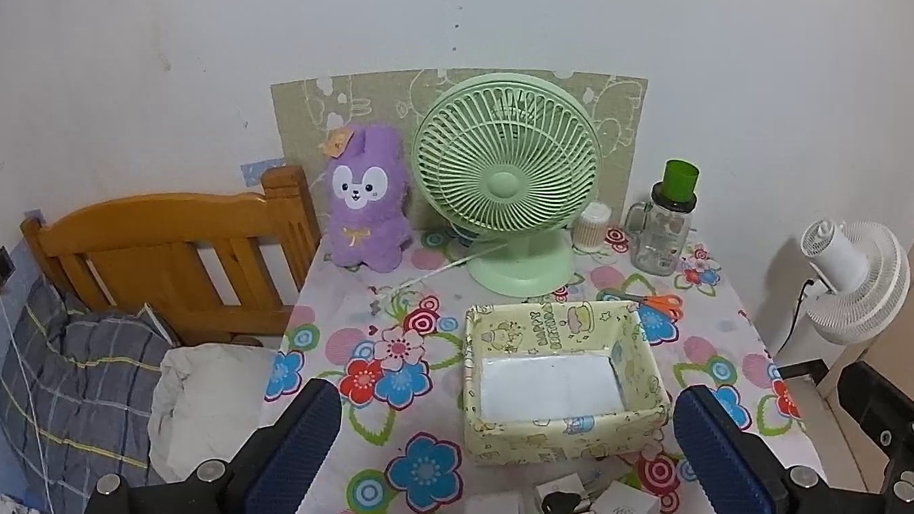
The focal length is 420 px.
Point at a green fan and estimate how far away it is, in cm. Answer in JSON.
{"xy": [506, 151], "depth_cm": 42.2}
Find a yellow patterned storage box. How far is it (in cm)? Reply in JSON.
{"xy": [555, 327], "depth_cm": 48.8}
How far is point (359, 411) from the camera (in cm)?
46.0
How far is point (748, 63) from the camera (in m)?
0.574
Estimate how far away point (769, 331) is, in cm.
106.7
